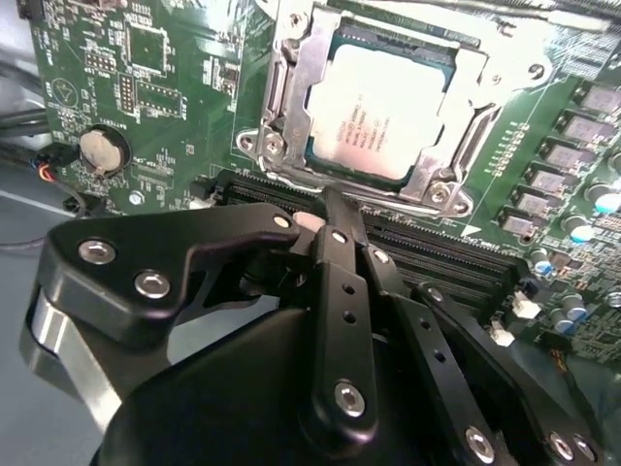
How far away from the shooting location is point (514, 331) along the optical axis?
173 millimetres

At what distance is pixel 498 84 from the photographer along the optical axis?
0.129 meters

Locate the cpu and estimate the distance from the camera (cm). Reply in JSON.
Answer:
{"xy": [383, 102], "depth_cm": 13.7}

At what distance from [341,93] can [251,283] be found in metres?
0.077

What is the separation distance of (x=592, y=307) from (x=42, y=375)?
0.213 m

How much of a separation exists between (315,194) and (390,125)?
0.045 meters

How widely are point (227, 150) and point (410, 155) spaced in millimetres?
79

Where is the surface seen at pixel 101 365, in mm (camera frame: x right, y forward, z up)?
(-34, 63, -22)

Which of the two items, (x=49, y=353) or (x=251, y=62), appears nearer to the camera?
(x=49, y=353)

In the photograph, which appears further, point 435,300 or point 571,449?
point 435,300

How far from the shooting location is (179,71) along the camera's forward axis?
0.505 ft

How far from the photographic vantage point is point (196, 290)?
0.094 meters

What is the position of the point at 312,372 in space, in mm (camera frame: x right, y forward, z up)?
(1, 66, -24)

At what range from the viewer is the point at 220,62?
5.84 inches

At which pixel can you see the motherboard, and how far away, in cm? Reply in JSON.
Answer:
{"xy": [146, 87], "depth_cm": 16.0}

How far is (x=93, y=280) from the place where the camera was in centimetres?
6.5

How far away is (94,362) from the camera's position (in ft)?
0.208

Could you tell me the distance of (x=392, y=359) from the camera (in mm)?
88

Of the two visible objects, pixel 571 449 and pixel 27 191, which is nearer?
pixel 571 449
